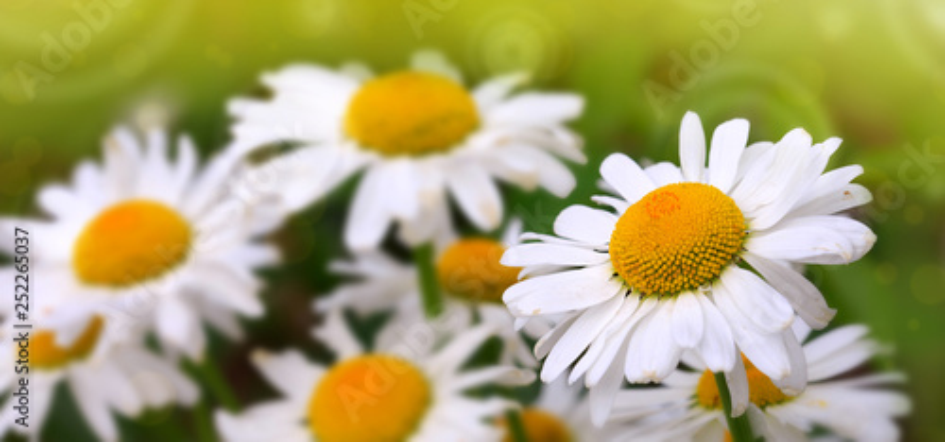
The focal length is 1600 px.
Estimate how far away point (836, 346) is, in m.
0.243
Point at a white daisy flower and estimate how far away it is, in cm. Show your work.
Pixel: (692, 261)
Edges: (515, 314), (862, 189)
Size in the image = √((862 - 515)² + (314 - 189)²) = 369 px
Real size ≈ 4.8 cm
Depth = focal length · real size / size in the image = 1600 · 4.8 / 369 = 20.8 cm
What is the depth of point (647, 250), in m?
0.208
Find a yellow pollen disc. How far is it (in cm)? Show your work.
Pixel: (677, 238)
Edges: (615, 265), (739, 212)
Size in the image = √((739 - 615)² + (265 - 212)²) = 135 px
Real size ≈ 1.8 cm
Depth = focal length · real size / size in the image = 1600 · 1.8 / 135 = 21.3 cm
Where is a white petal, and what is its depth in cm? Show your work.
Pixel: (815, 240)
Edges: (745, 244), (876, 238)
Size in the image = √((876 - 745)² + (244 - 238)²) = 131 px
Real size ≈ 1.6 cm
Depth = focal length · real size / size in the image = 1600 · 1.6 / 131 = 19.5 cm
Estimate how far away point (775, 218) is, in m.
0.205
